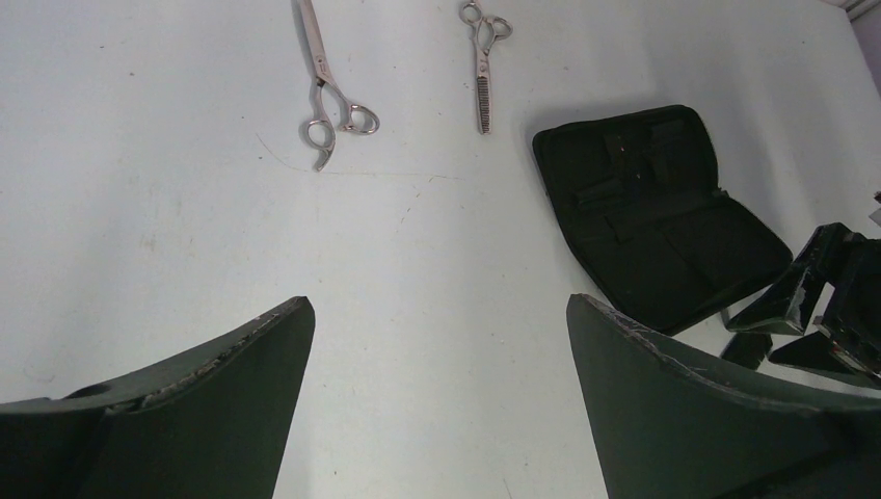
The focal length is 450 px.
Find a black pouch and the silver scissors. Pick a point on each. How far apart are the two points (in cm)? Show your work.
Black pouch: at (674, 248), depth: about 41.6 cm
Silver scissors: at (325, 80), depth: about 36.3 cm
Gap across the image: about 34.1 cm
Depth gap = 41.6 - 36.3 = 5.3 cm
Total distance = sqrt(gap across the image^2 + depth gap^2) = sqrt(34.1^2 + 5.3^2) = 34.5 cm
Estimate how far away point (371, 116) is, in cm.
37.1
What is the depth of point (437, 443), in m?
0.31
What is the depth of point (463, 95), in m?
0.41
